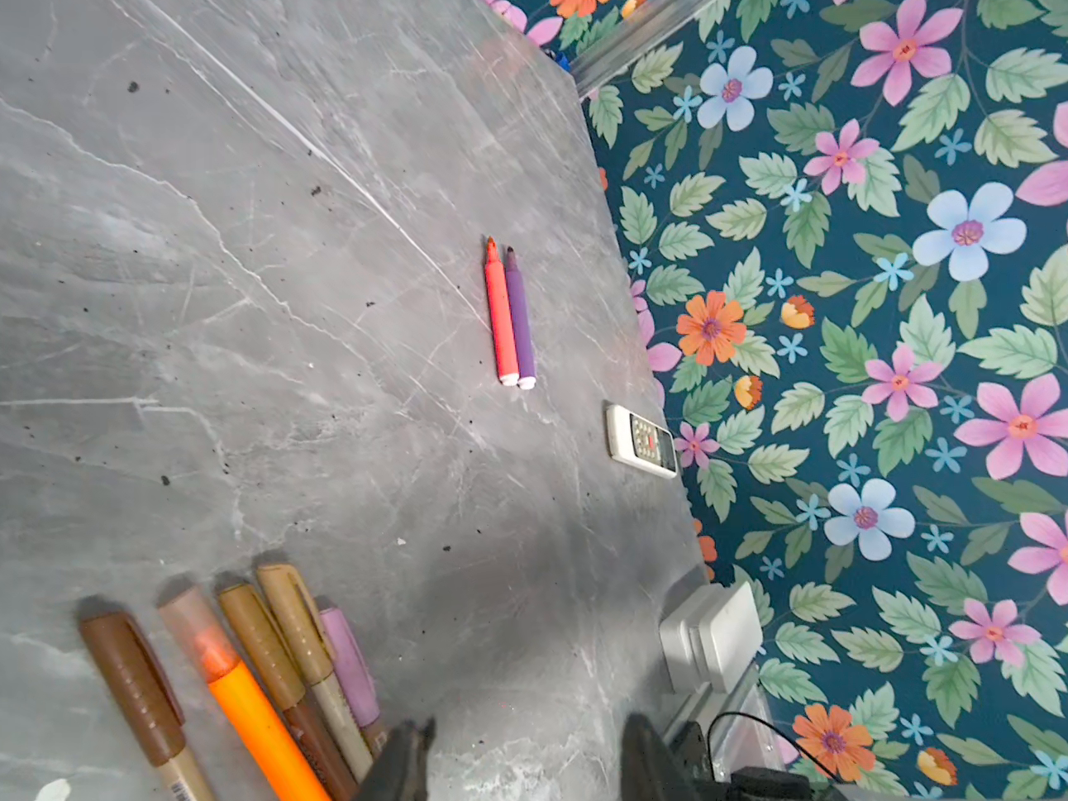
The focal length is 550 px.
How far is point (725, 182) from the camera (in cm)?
70.1
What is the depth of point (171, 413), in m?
0.249
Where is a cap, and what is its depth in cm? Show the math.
Pixel: (124, 660)
Opposite edges: (101, 616), (176, 753)
Span in the image = sqrt((176 - 101)^2 + (753 - 616)^2) = 156 px
Real span: about 5.7 cm
Depth = focal length * real span / span in the image = 550 * 5.7 / 156 = 20.1 cm
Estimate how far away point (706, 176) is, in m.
0.713
